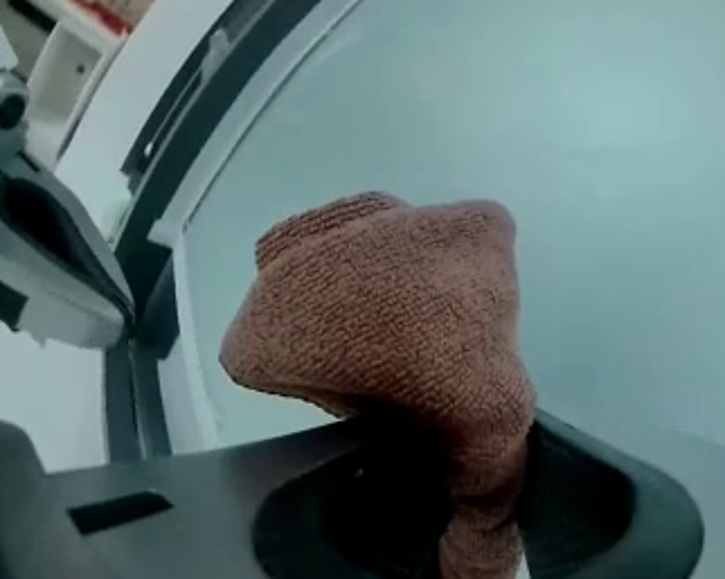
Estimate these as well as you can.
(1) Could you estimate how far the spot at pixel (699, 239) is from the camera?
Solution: roughly 13.2 cm
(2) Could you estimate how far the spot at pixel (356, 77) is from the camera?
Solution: roughly 44.5 cm
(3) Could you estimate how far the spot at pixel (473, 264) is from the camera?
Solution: roughly 8.4 cm
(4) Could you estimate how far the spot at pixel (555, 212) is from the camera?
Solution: roughly 20.6 cm
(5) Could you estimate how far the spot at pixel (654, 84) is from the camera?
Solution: roughly 15.9 cm
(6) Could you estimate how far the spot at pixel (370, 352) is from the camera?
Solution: roughly 7.4 cm
